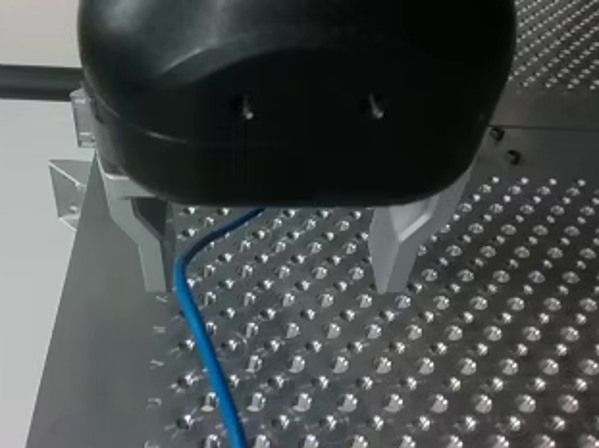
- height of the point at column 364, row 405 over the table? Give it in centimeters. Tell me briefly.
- Measured up from the table, the point at column 364, row 405 is at 0.0 cm.
